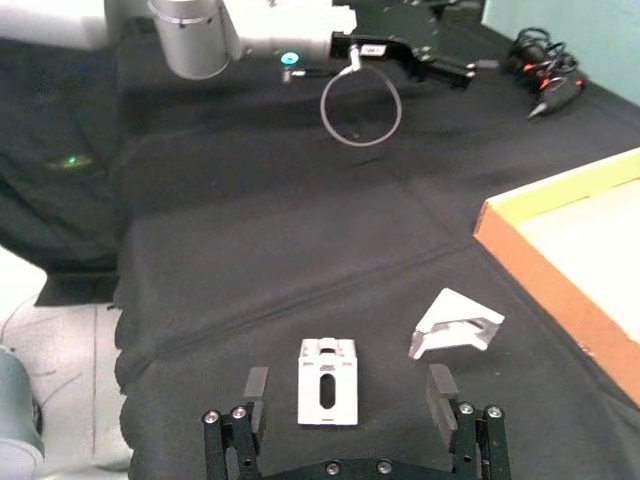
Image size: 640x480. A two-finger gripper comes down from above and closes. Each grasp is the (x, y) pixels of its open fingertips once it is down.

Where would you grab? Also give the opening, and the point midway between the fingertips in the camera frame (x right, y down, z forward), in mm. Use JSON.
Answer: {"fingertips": [[282, 377], [371, 377]], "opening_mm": 56, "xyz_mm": [5, 85, 245]}

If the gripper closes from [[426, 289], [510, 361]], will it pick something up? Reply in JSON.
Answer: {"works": true}

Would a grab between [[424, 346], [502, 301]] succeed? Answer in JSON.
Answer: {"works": false, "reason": "finger_hits_object"}

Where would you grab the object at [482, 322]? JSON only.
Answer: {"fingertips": [[385, 323], [516, 337]]}

